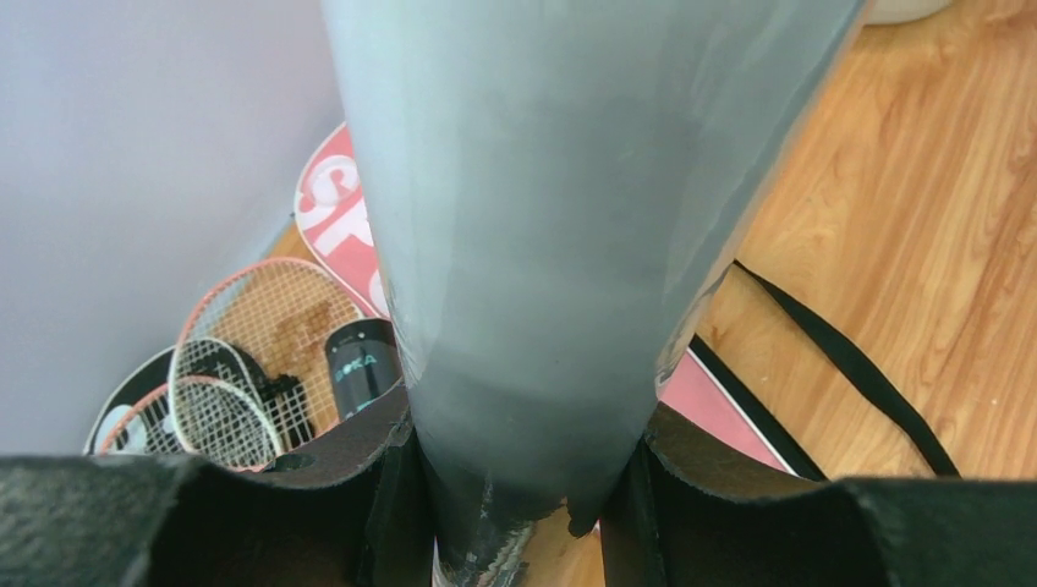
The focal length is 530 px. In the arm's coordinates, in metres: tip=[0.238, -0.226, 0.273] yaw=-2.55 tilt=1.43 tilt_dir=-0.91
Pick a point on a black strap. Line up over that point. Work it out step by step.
Black strap: pixel (848, 357)
Going straight down, the gripper lands at: (667, 501)
Gap right in the picture ≈ 0.131 m
Gap up in the picture ≈ 0.086 m
Picture right, in the arm's axes = (cos(yaw), sin(yaw)) = (cos(-2.55), sin(-2.55)) = (-0.830, -0.558)
Picture up, in the arm's axes = (-sin(yaw), cos(yaw)) = (0.558, -0.830)
Move = gap right × picture right + gap up × picture up = 0.131 × (-0.830, -0.558) + 0.086 × (0.558, -0.830) = (-0.061, -0.144) m
New position = tip + move = (0.238, -0.226) + (-0.061, -0.144) = (0.177, -0.370) m
Distance to move = √((-0.061)² + (-0.144)²) = 0.156 m
Lined up to begin with (within 0.02 m)? 0.156 ≥ 0.02, so no
